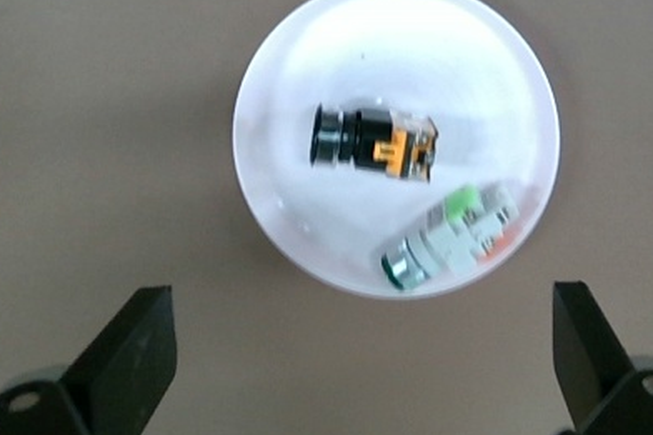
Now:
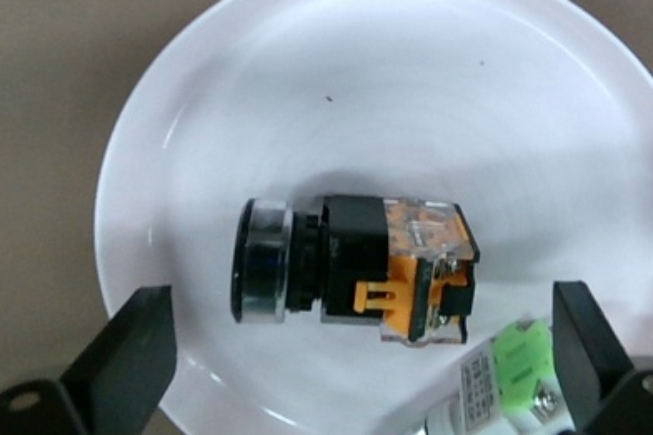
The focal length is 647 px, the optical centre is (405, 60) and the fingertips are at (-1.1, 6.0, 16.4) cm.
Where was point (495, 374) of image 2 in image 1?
[445, 209]
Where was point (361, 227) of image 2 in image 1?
[378, 119]
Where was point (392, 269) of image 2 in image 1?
[393, 138]
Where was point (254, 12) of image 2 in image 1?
[324, 9]
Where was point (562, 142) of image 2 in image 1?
[486, 84]
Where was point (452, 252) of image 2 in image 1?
[424, 132]
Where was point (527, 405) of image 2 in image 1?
[459, 215]
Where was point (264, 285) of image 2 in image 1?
[328, 145]
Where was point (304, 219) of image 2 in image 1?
[348, 115]
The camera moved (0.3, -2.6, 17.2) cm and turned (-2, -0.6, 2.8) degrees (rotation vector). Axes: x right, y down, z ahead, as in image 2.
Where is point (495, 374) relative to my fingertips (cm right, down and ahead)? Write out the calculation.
Match in image 1: (445, 209)
Lens distortion: small
Without the rotation = (445, 209) rotated by (2, 0.6, -2.8) degrees = (458, 183)
Parallax in y = 183 − 374 = -191 px
Pixels from centre = 183 − 60 = 123 px
Depth = (focal length × move down − pixels from centre × move ahead) / parallax = (647 × (-2.6) − 123 × 17.2) / (-191) = (-1682.2 − 2115.6) / (-191) = -3797.8 / (-191) = 19.9 cm
Right of the camera = (x − centre x) × depth / focal length = (495 − 405) × 19.9 / 647 = 2.8 cm
Down from the camera = (y − centre y) × depth / focal length = (374 − 60) × 19.9 / 647 = 9.7 cm
From the fingertips = (right, down, depth) − fingertips = (2.8, 9.7, 19.9) − (-1.1, 6.0, 16.4) = (3.9, 3.7, 3.5) cm
Between the fingers? no
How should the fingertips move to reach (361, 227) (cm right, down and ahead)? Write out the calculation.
Match in image 1: (378, 119)
Lens distortion: small
Without the rotation = (378, 119) rotated by (2, 0.6, -2.8) degrees = (387, 97)
Parallax in y = 97 − 227 = -130 px
Pixels from centre = 97 − 60 = 37 px
Depth = (focal length × move down − pixels from centre × move ahead) / parallax = (647 × (-2.6) − 37 × 17.2) / (-130) = (-1682.2 − 636.4) / (-130) = -2318.6 / (-130) = 17.8 cm
Right of the camera = (x − centre x) × depth / focal length = (361 − 405) × 17.8 / 647 = -1.2 cm
Down from the camera = (y − centre y) × depth / focal length = (227 − 60) × 17.8 / 647 = 4.6 cm
From the fingertips = (right, down, depth) − fingertips = (-1.2, 4.6, 17.8) − (-1.1, 6.0, 16.4) = (-0.1, -1.4, 1.4) cm
Between the fingers? no
